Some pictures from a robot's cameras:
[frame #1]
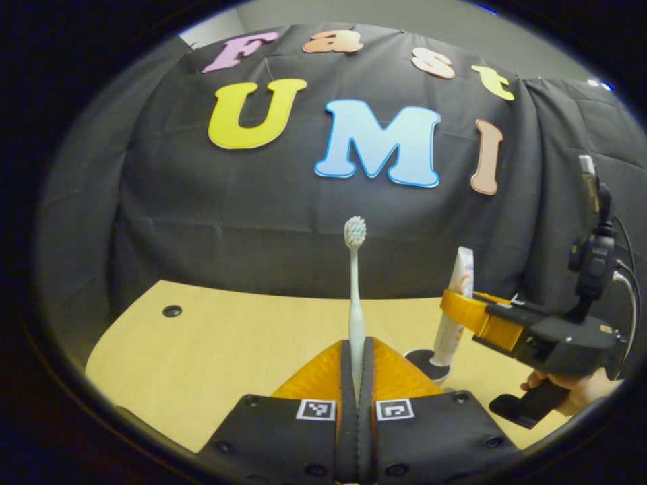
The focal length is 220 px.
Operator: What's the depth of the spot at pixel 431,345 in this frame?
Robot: Roughly 433 mm.
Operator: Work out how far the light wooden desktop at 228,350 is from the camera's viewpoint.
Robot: Roughly 382 mm.
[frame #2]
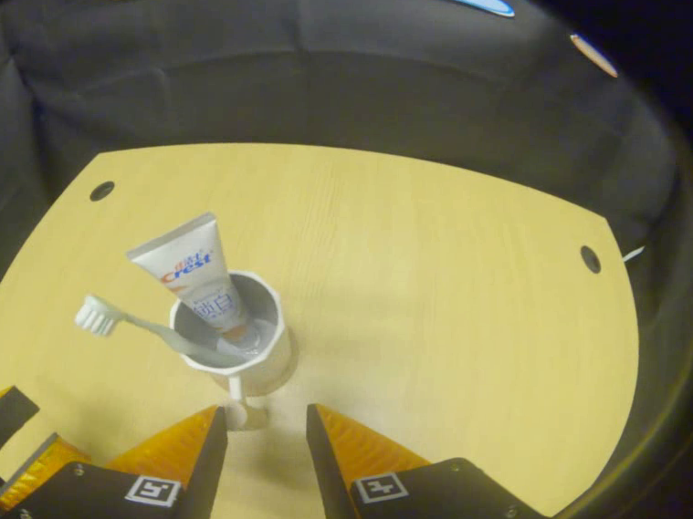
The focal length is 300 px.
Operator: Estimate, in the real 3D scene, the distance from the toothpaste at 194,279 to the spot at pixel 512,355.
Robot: Roughly 318 mm.
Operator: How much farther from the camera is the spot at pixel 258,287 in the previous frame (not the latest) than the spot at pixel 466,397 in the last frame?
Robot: 521 mm.
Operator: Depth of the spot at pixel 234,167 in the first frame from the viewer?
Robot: Roughly 659 mm.
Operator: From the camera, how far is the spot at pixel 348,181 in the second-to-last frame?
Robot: Roughly 674 mm.
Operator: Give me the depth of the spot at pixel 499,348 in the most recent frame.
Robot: Roughly 276 mm.
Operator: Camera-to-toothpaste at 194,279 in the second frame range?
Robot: Roughly 139 mm.
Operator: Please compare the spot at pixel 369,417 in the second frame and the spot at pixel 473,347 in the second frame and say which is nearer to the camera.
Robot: The spot at pixel 369,417 in the second frame.
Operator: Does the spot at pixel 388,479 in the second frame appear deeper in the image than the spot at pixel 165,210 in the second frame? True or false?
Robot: False.
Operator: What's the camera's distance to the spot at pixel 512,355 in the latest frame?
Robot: Roughly 271 mm.
